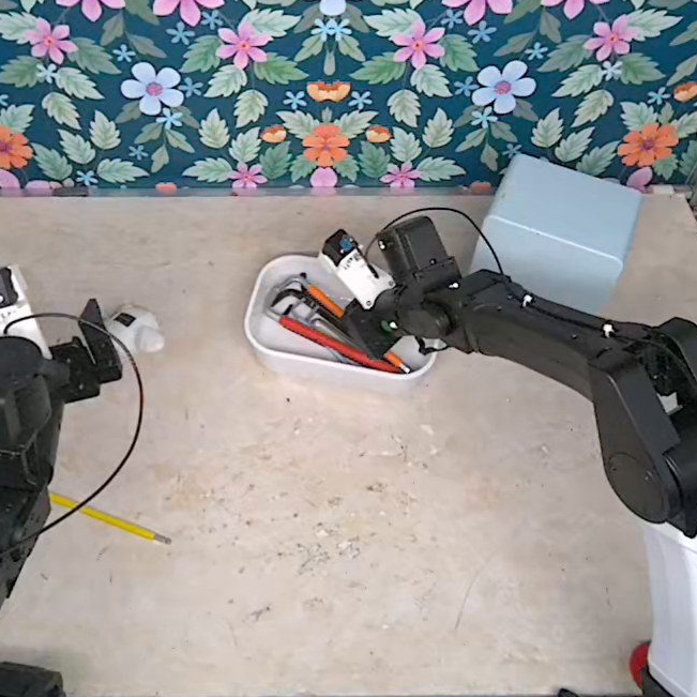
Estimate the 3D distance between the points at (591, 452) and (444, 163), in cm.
48.8
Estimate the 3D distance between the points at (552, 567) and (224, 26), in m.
0.774
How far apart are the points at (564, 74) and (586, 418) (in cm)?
48.0
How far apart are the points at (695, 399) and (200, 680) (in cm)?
55.1
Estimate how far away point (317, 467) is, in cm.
94.3
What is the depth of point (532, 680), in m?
0.803
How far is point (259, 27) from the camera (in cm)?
104.8
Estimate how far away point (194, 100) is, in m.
1.133
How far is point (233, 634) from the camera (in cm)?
82.7
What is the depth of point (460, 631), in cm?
83.2
